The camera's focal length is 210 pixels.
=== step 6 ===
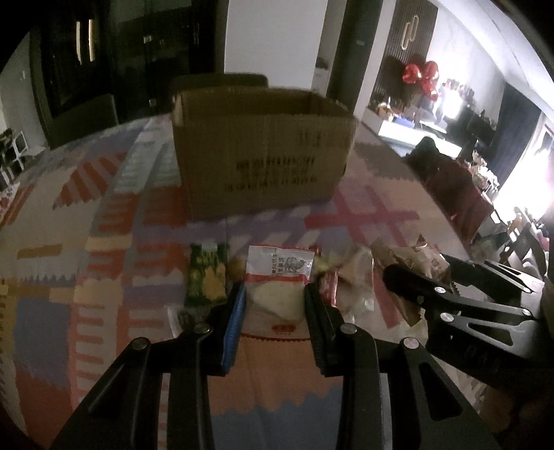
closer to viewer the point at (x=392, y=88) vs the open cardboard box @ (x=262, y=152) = open cardboard box @ (x=262, y=152)
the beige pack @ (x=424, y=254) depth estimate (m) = 0.127
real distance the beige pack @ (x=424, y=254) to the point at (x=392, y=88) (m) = 2.856
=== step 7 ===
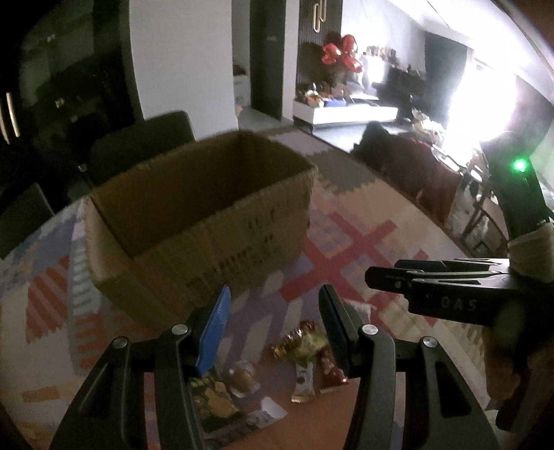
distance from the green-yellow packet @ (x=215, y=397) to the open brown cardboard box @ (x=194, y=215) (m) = 0.258
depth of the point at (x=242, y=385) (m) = 0.191
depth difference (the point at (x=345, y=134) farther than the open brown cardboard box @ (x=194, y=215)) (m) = 2.053
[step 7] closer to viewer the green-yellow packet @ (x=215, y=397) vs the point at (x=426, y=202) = green-yellow packet @ (x=215, y=397)
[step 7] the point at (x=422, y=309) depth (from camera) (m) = 0.085
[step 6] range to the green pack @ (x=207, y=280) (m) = 0.235
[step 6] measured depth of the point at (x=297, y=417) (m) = 0.160
